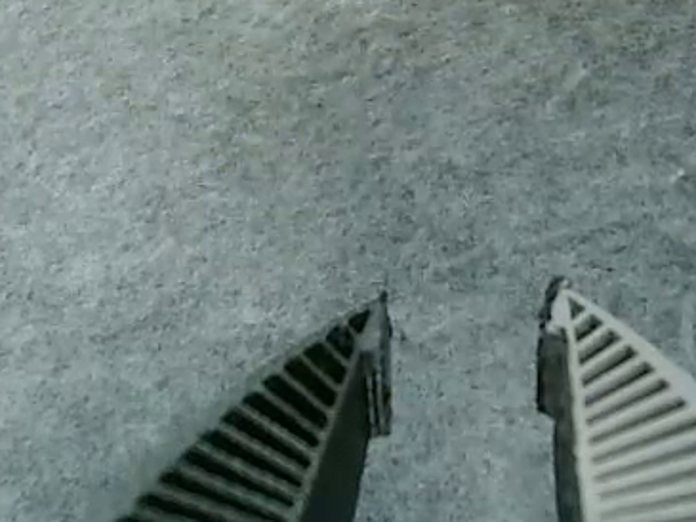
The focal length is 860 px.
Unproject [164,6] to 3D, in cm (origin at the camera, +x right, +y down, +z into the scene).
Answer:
(-7.1, -9.9, 33.7)

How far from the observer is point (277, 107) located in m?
0.282

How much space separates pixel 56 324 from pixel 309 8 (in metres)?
0.136

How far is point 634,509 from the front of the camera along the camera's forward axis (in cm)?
8.8

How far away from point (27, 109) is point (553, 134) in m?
0.200

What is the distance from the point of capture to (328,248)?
0.243 meters

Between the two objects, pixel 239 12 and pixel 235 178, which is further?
pixel 239 12

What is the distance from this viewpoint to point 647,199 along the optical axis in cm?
21.4

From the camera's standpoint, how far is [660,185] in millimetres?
214

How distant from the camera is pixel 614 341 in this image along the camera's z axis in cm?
11.6

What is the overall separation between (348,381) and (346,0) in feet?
0.701

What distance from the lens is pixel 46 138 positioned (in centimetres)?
31.6

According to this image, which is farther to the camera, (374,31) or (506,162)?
(374,31)

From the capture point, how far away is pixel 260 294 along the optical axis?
0.796ft

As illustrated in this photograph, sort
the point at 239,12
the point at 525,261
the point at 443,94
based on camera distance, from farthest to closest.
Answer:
the point at 239,12, the point at 443,94, the point at 525,261

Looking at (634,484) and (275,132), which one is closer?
(634,484)

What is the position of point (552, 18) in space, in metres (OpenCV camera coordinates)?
(0.064, -0.076, 0.260)

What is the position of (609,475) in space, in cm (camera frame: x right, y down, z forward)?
(2.8, 2.3, 9.3)

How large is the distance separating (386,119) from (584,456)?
0.179 m

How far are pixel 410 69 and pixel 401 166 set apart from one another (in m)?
0.040

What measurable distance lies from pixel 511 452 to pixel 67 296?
0.477ft

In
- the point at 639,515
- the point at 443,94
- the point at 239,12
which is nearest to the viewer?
the point at 639,515

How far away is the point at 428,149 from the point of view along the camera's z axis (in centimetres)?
24.9
